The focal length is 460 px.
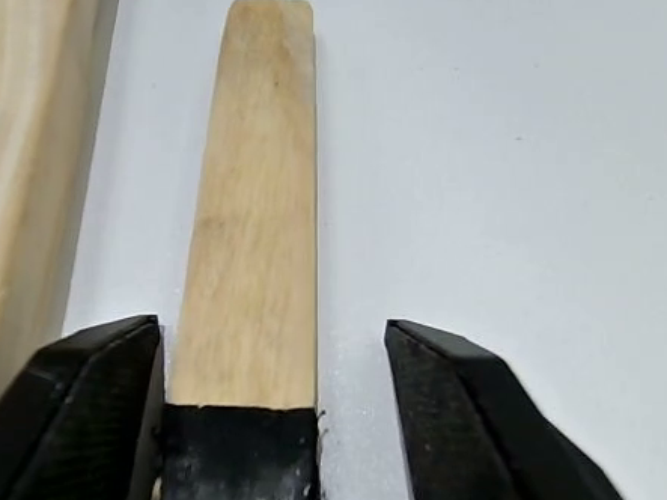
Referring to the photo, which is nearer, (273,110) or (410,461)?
(410,461)

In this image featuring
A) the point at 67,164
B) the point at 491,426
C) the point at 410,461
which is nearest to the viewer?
the point at 491,426

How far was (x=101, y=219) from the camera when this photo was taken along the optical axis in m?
0.113

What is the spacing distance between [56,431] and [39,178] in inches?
2.52

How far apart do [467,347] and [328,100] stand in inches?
3.55

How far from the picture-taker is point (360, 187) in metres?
0.129

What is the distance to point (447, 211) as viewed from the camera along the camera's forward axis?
0.420 feet

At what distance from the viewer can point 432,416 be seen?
7.8 centimetres

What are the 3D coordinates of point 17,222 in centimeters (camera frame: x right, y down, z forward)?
(-6.4, -0.6, 8.7)

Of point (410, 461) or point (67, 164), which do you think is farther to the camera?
point (67, 164)

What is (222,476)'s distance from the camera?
0.074 m

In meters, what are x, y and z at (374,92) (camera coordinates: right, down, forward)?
(0.012, -0.047, 0.145)

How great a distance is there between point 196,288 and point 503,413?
6.1 centimetres

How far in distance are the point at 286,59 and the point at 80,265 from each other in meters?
0.077

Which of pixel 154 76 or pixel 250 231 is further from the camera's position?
pixel 154 76

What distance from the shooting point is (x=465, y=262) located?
121 millimetres

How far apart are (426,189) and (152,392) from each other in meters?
0.088

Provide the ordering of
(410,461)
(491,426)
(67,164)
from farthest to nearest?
(67,164), (410,461), (491,426)

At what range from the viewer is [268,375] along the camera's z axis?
8.4 centimetres

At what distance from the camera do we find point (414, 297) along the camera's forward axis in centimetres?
11.4

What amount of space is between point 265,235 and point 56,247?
5.0 cm

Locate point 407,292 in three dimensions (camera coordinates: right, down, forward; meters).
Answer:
(0.018, 0.011, 0.115)

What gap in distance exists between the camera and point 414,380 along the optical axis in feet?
0.283
